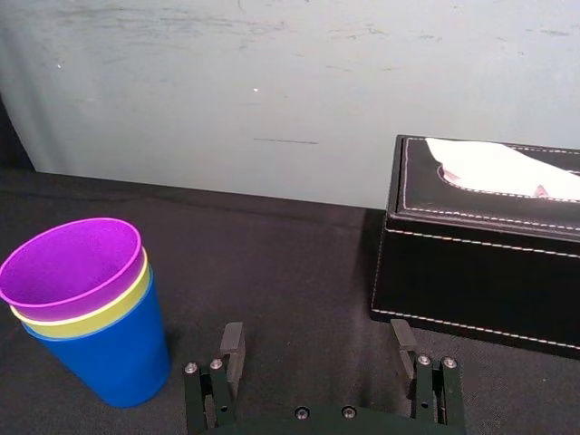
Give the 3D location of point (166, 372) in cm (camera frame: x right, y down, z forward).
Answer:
(-8.2, 9.6, 22.7)

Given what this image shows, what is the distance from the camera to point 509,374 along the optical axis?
229mm

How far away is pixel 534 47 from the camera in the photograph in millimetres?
474

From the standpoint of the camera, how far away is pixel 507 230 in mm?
197

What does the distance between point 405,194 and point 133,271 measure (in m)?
0.165

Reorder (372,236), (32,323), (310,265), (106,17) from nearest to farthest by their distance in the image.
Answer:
(32,323) → (310,265) → (372,236) → (106,17)

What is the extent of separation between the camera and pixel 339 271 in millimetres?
311

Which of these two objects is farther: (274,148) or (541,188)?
(274,148)

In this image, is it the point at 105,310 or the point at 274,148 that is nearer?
the point at 105,310

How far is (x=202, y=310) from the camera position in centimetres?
27.8

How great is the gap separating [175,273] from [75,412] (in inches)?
4.89

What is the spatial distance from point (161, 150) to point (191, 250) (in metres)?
0.468

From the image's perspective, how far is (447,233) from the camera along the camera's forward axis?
0.206m

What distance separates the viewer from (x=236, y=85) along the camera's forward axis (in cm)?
61.2

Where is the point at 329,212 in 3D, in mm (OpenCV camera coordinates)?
(38, -11, 382)

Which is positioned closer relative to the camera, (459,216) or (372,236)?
(459,216)

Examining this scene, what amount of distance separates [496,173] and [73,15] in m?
0.719

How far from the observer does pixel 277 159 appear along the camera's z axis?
674 mm

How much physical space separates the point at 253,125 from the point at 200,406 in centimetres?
56.6

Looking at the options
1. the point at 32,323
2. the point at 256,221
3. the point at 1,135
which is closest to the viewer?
the point at 32,323

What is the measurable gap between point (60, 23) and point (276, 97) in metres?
0.412

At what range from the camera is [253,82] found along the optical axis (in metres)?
0.600

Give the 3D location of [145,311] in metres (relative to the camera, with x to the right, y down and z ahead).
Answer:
(-0.077, 0.046, 0.184)
